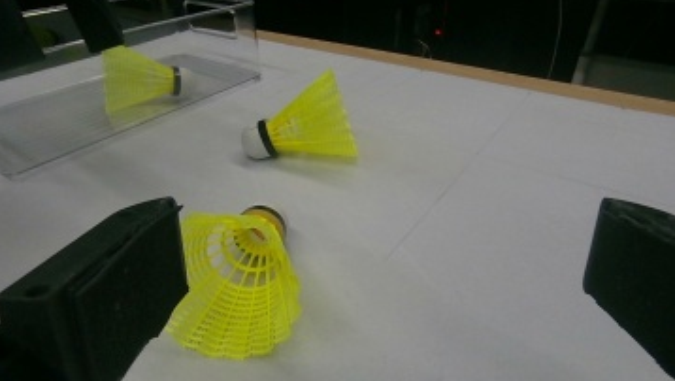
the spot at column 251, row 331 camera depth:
17.6 centimeters
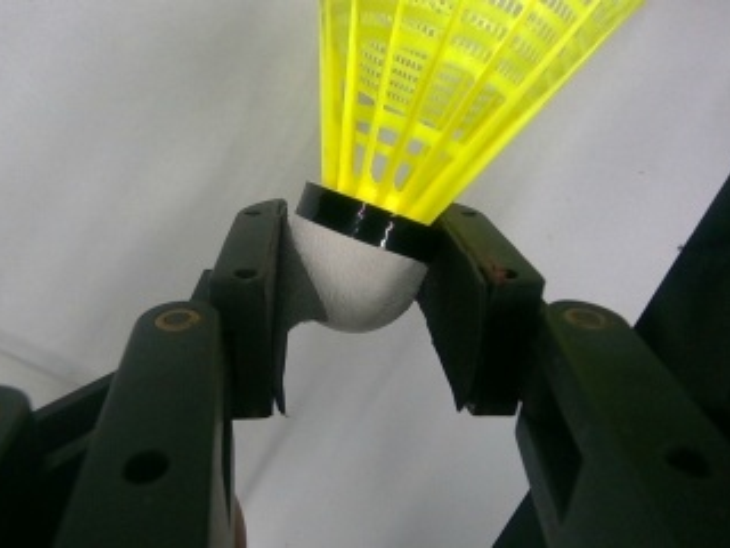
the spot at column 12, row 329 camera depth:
13.4 centimeters
